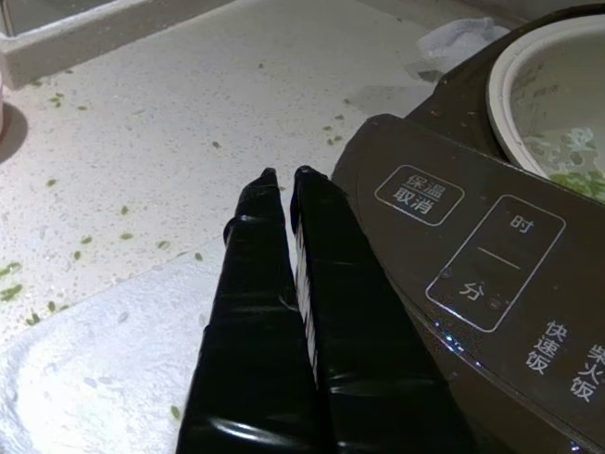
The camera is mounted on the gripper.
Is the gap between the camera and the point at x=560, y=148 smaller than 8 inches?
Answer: no
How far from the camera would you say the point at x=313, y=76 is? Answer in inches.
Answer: about 19.9 inches
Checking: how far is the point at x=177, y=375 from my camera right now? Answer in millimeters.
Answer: about 305 millimeters
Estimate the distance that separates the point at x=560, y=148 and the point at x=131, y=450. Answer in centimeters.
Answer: about 26.2 centimeters
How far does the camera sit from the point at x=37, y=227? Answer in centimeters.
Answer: about 37.3 centimeters
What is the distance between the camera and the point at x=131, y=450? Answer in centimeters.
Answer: about 27.5 centimeters
